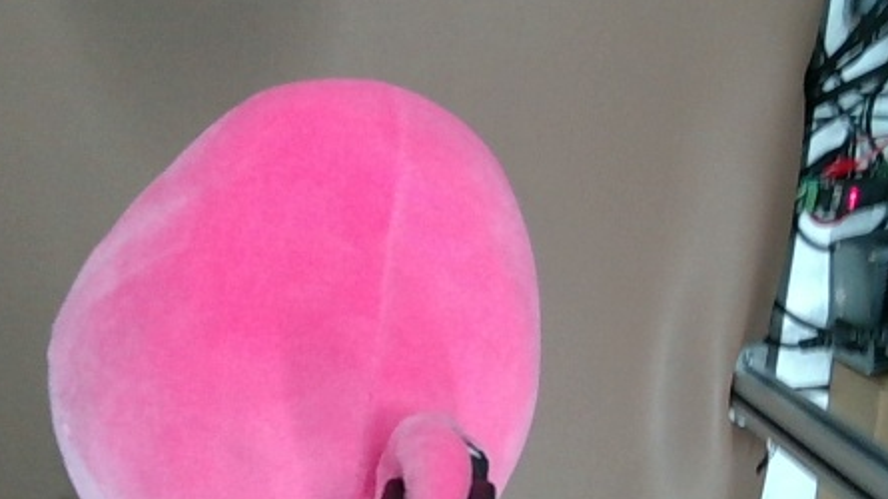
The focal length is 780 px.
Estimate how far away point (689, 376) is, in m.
0.72
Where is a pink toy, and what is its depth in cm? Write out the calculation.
Location: (286, 334)
Endpoints: (60, 313), (520, 446)
Size in the image = √((520 - 60)² + (446 - 313)²) = 479 px
Real size ≈ 12.3 cm
Distance = focal length · real size / size in the image = 780 · 12.3 / 479 = 20.0 cm
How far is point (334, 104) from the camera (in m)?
0.22
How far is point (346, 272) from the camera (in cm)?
18.9
